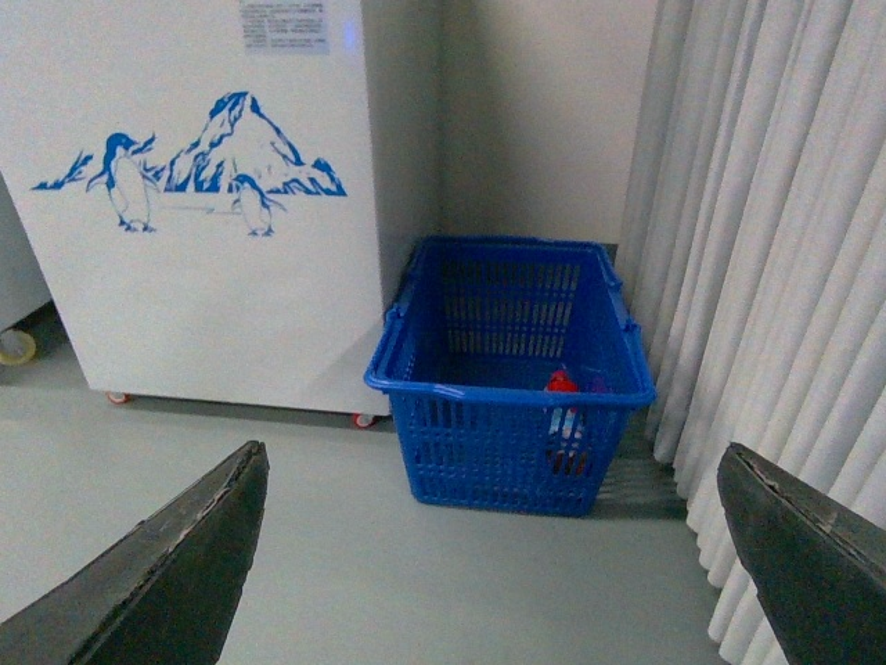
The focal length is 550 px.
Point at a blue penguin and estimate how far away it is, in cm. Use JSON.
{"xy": [125, 179], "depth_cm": 72.6}
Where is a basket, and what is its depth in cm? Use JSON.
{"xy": [490, 315], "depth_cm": 101.6}
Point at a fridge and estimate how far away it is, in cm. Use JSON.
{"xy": [219, 165], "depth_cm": 70.2}
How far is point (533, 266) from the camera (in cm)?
96.7
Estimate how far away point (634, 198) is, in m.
0.91
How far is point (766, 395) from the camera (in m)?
0.55
